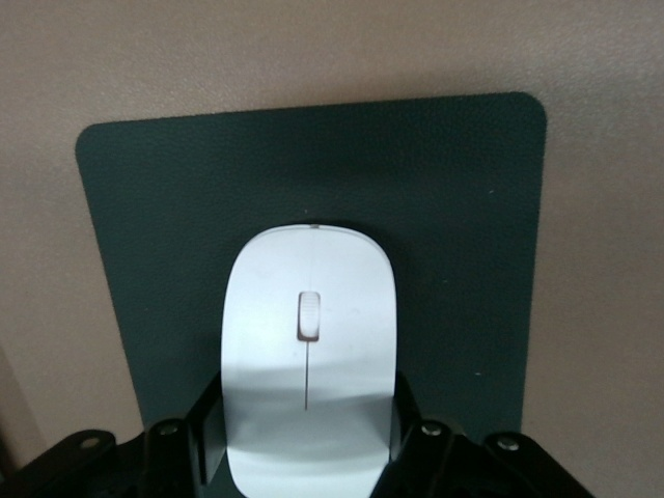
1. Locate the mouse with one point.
column 307, row 352
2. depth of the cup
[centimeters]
The camera can't see the cup from here.
